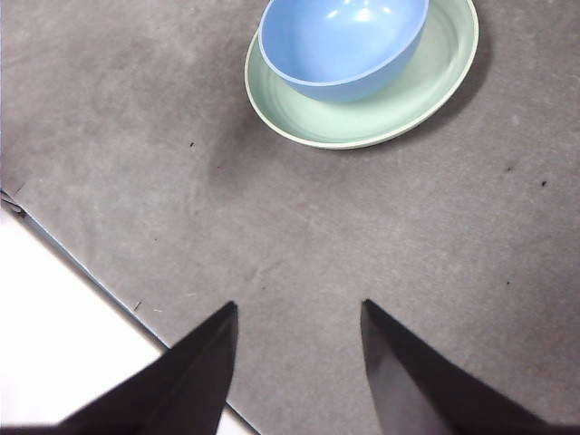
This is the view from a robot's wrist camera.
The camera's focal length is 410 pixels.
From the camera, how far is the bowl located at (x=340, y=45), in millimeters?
375 millimeters
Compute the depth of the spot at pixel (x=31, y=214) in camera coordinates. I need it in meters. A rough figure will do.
0.43 meters
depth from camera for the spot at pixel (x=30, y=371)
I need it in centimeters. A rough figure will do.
36 centimeters
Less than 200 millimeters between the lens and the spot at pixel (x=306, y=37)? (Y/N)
N
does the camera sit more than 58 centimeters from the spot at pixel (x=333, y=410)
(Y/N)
N
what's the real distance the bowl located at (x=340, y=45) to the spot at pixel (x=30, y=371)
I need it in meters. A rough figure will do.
0.40 meters
